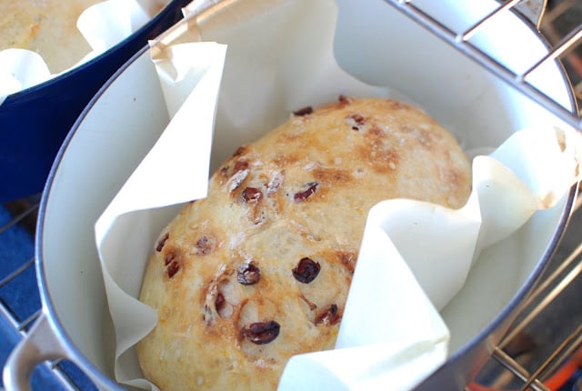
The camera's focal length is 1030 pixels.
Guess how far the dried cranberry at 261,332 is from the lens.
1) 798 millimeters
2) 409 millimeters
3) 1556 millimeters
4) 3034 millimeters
2) 409 millimeters
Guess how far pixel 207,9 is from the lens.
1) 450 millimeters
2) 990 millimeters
1) 450 millimeters
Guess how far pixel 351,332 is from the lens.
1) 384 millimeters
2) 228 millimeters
1) 384 millimeters
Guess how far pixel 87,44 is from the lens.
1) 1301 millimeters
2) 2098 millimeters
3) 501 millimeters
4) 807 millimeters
3) 501 millimeters
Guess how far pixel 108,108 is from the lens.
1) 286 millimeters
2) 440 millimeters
2) 440 millimeters
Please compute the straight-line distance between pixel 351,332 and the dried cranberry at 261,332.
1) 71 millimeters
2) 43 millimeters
2) 43 millimeters
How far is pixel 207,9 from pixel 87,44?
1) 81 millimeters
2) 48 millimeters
1) 81 millimeters
